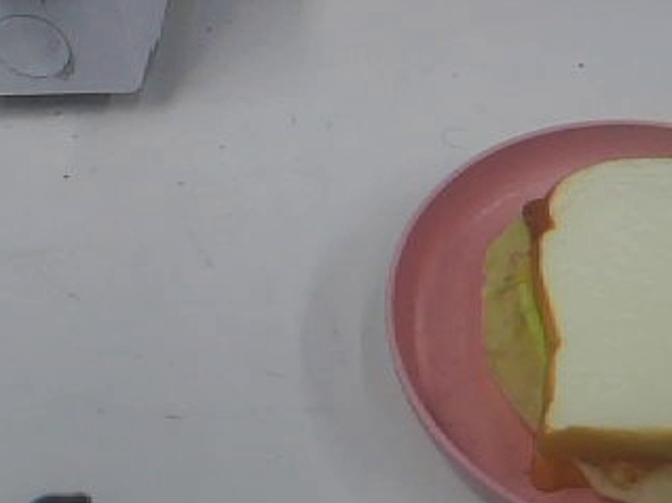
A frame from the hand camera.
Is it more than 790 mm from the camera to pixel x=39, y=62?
no
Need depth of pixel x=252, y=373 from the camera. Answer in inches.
16.6 in
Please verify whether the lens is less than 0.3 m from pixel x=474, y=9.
no
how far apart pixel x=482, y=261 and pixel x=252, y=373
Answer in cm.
10.6 cm
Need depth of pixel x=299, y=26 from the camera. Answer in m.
0.580 m
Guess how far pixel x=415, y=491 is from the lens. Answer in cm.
38.0 cm
